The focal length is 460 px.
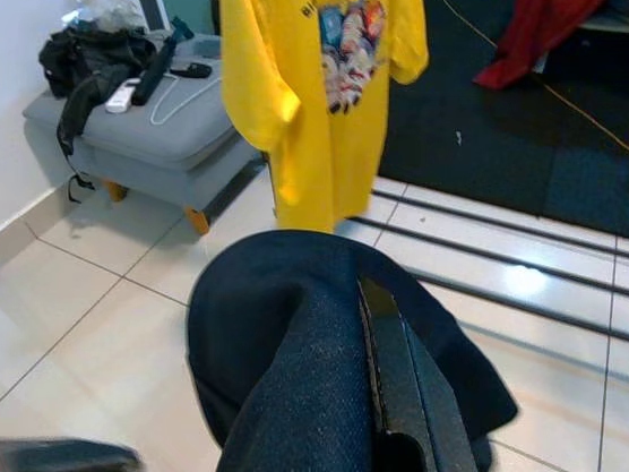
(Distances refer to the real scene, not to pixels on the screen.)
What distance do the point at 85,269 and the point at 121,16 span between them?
63.5 centimetres

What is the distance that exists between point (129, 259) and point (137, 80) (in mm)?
449

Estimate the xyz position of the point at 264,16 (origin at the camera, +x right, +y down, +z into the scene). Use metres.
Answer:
(-0.065, -0.281, 0.575)

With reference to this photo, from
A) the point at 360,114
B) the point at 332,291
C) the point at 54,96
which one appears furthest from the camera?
the point at 54,96

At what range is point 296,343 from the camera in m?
0.091

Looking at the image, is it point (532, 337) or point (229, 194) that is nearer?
point (532, 337)

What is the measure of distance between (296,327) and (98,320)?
109.3 centimetres

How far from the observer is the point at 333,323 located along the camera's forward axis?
0.096 meters

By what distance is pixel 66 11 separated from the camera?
3.733 feet

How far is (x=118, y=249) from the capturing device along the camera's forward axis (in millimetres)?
1203

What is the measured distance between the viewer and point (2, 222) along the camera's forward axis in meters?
1.164

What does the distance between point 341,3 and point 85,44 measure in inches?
27.39

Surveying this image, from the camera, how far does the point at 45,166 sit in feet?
3.985

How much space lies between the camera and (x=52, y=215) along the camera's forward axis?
1270 millimetres

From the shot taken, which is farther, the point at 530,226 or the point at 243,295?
the point at 530,226

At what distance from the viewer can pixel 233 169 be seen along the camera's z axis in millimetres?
1130

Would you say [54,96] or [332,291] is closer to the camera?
[332,291]

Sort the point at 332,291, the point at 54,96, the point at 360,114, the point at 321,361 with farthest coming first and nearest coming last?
the point at 54,96 → the point at 360,114 → the point at 332,291 → the point at 321,361

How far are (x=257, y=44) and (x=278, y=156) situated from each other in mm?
203

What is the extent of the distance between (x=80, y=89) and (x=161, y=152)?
266 millimetres

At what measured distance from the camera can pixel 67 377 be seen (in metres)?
0.959

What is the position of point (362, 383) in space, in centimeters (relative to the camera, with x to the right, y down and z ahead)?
(0.8, 2.6, 8.0)

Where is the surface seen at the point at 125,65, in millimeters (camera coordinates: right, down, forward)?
(-454, -409, 1071)
